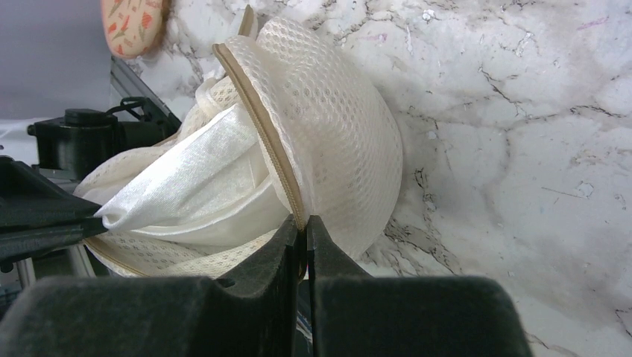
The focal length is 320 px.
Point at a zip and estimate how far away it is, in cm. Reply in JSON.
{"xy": [259, 115], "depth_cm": 12.8}
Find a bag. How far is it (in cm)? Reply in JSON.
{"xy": [198, 195], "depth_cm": 15.4}
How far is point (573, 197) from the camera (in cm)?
15.8
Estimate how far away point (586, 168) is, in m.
0.154
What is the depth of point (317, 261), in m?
0.089
